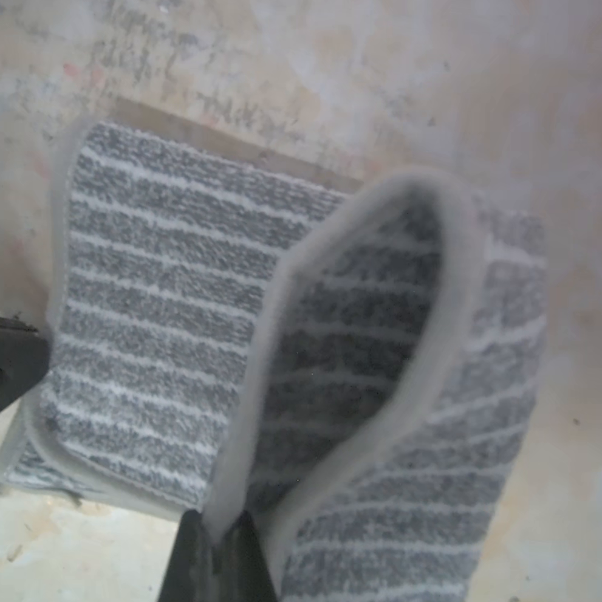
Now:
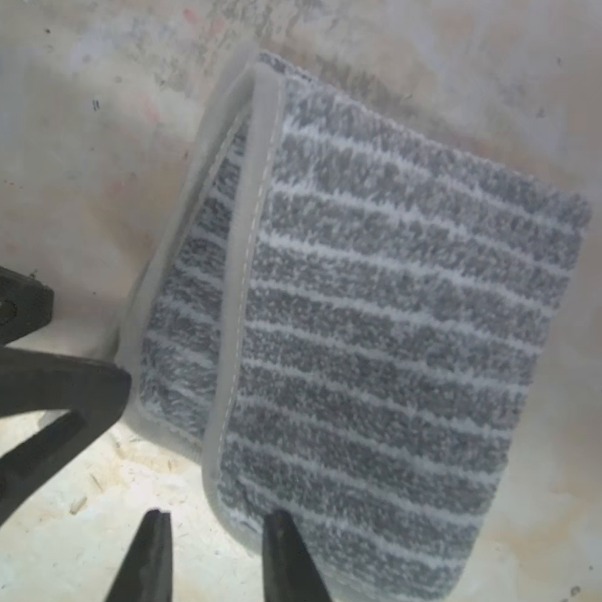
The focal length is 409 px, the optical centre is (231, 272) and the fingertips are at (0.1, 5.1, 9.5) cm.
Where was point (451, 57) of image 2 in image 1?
[333, 76]
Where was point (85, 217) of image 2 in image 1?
out of view
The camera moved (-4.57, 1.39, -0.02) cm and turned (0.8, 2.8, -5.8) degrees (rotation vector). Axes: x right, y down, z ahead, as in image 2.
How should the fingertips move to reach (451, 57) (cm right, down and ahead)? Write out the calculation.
Same point in image 1: (333, 76)
Lens distortion: small
With the camera's turn undone = (333, 76) rotated by (-0.8, -2.8, 5.8) degrees = (330, 95)
Shift in x = 330 - 451 = -121 px
Pixels from centre = 330 - 231 = 99 px
Depth = (focal length * move right - pixels from centre * move ahead) / shift = (409 * (-4.57) - 99 * (-0.02)) / (-121) = (-1869.13 - (-1.98)) / (-121) = -1867.15 / (-121) = 15.4 cm
Right of the camera ≈ 8.3 cm
Down from the camera ≈ -7.6 cm
From the fingertips = (right, down, depth) - fingertips = (8.3, -7.6, 15.4) - (0.1, 5.1, 9.5) = (8.2, -12.7, 5.9) cm
Between the fingers? no
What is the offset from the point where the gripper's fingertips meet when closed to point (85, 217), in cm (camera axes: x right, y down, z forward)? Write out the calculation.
Same point in image 1: out of view, so can't triangulate
Estimated depth ≈ 15.5 cm
Right of the camera = (x - centre x) * depth / focal length = (85 - 231) * 15.5 / 409 = -5.5 cm
Down from the camera = (y - centre y) * depth / focal length = (217 - 272) * 15.5 / 409 = -2.1 cm
From the fingertips = (right, down, depth) - fingertips = (-5.5, -2.1, 15.5) - (0.1, 5.1, 9.5) = (-5.6, -7.2, 6.0) cm
Between the fingers? no
